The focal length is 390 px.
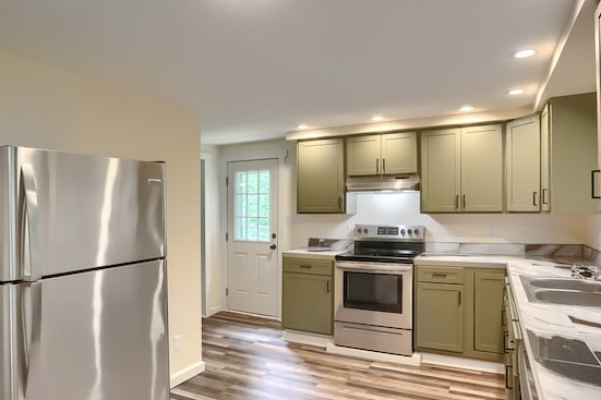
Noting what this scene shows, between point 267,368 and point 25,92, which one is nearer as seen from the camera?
point 25,92

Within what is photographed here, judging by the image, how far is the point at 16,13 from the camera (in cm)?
176

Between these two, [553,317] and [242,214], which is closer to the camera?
[553,317]

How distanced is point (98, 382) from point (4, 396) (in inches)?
15.2

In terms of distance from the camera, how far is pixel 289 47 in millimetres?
2126

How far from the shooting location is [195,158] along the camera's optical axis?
11.4 ft

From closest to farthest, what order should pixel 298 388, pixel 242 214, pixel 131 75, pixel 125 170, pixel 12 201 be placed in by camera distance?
pixel 12 201 → pixel 125 170 → pixel 131 75 → pixel 298 388 → pixel 242 214

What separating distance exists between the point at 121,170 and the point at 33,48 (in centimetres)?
85

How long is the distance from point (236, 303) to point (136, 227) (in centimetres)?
351

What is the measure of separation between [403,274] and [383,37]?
226cm

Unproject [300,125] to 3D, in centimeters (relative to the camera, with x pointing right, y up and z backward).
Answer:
(0, 81, -428)

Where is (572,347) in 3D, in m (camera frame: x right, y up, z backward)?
(0.91, -0.49, -1.29)

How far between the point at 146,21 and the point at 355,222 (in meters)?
3.18

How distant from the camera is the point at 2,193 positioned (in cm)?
158

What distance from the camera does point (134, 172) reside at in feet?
6.87

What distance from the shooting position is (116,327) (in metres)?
1.96

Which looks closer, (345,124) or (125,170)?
(125,170)

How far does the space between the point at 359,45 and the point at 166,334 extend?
6.36 feet

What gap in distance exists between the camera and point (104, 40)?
2.05 meters

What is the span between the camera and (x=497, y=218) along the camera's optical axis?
12.5 feet

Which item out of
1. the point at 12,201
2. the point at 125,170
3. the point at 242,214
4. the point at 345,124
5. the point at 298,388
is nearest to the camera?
the point at 12,201

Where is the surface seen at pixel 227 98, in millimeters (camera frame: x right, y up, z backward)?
(-576, 801, -3125)

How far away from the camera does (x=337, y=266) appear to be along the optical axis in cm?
392
